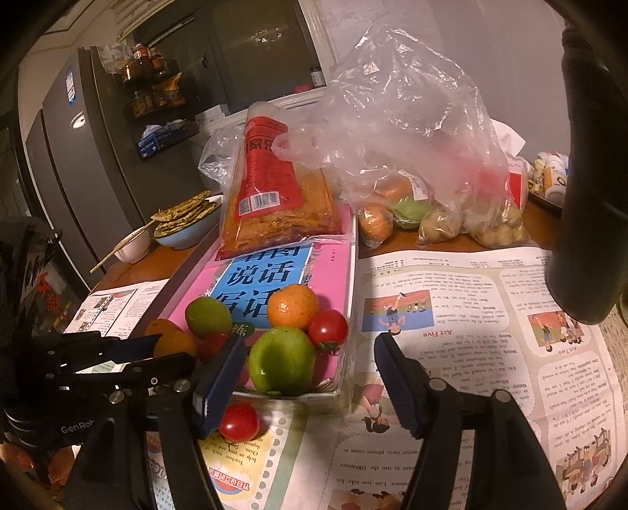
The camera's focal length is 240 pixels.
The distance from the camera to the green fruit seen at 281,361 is 14 cm.
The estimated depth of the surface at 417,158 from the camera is 21 cm.
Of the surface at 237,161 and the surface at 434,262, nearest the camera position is the surface at 434,262.
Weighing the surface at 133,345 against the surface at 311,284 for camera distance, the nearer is the surface at 133,345.
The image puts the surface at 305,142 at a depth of 27 cm.
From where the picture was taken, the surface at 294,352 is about 14 cm away.
